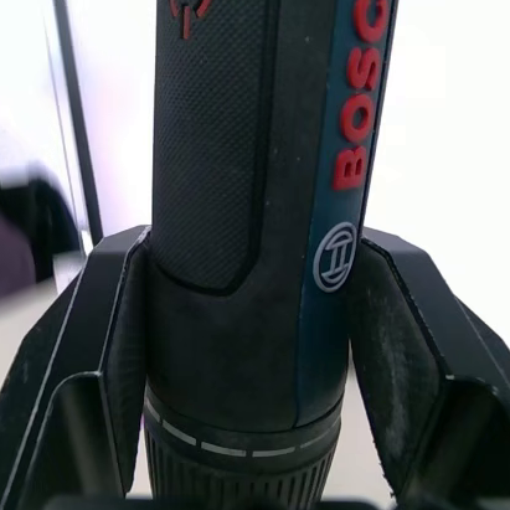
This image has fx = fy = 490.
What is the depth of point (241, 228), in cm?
6.9
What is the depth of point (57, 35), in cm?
99.3
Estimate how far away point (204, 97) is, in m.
0.067
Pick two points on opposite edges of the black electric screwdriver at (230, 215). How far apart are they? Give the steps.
Real span: about 3.2 cm
Opposite edges: (153, 214), (361, 219)
Span in pixels = sqrt((361 - 153)^2 + (219 - 214)^2) = 208 px
